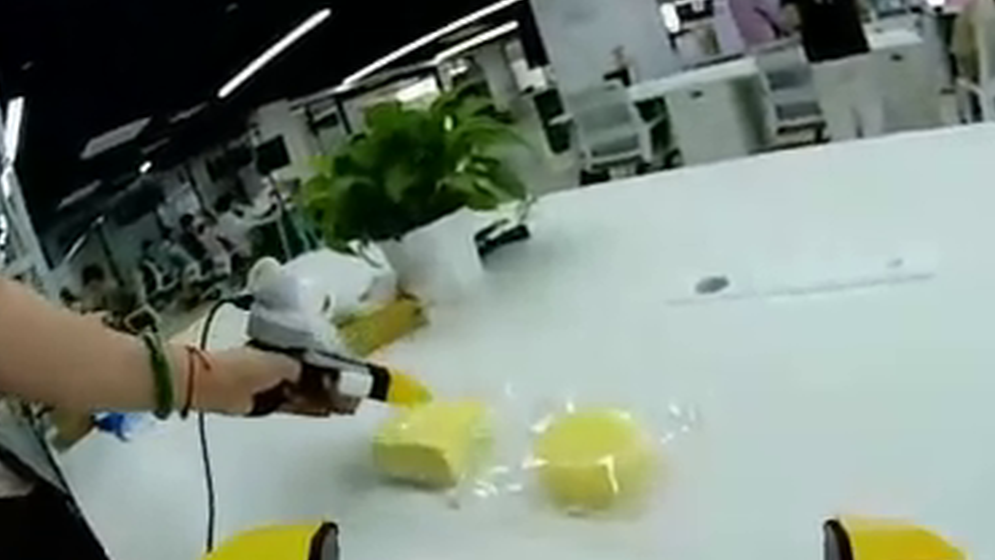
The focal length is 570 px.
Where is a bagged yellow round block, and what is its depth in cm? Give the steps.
Position in the image: (596, 456)
Edge pixels: (537, 460), (655, 460)
Size in pixels = 655 − 537 = 118 px
Actual size ≈ 8.2 cm
Distance = focal length × actual size ÷ size in pixels = 570 × 8.2 ÷ 118 = 39.6 cm
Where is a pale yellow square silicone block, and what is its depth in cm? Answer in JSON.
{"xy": [430, 448], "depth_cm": 43.4}
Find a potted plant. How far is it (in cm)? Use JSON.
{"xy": [400, 188], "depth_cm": 72.6}
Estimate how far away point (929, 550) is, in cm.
7.9
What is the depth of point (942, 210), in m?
0.604
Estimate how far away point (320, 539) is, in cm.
9.4
